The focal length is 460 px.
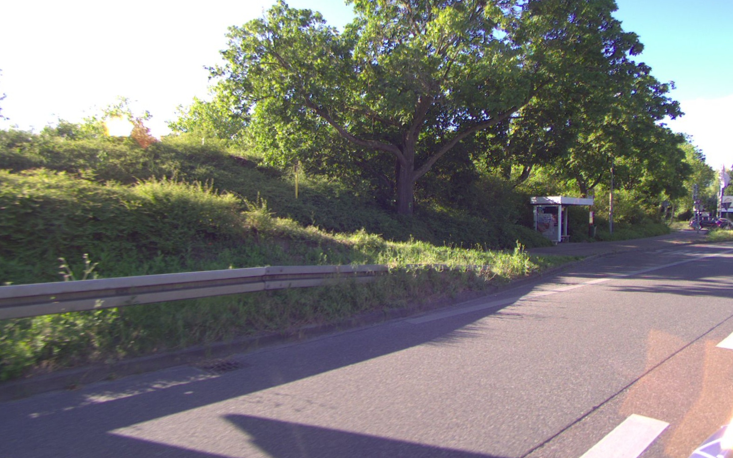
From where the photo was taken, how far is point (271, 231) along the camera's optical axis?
29.0 ft

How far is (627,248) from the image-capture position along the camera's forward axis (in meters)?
23.2

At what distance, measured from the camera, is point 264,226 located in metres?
8.73

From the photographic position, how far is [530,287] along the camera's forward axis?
10666mm

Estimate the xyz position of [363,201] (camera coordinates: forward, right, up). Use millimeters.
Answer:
(16850, -118, 964)

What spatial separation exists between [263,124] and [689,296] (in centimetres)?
1408

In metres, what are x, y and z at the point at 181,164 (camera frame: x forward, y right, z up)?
(12.71, -5.20, 1.76)

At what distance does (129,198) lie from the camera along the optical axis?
7.11m

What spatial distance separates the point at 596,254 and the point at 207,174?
15562 mm

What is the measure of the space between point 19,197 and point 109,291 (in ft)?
8.01

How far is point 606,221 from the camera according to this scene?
33.6 meters

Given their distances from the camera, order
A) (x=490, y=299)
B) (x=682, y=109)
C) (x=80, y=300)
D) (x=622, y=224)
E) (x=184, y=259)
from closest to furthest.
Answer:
(x=80, y=300) < (x=184, y=259) < (x=490, y=299) < (x=682, y=109) < (x=622, y=224)

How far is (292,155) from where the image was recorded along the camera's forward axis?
15723 millimetres

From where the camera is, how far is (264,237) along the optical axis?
8.68 meters

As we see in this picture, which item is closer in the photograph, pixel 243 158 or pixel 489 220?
pixel 243 158

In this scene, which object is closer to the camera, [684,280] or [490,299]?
[490,299]

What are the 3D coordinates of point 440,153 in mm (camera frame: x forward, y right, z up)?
(17207, 2710, 2680)

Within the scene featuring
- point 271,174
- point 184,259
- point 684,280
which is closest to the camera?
point 184,259

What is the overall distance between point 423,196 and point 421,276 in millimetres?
13963

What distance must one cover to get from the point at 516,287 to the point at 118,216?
812 centimetres

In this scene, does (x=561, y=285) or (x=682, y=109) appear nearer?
(x=561, y=285)

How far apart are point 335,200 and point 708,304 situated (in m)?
9.28

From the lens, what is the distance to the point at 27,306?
14.1 feet
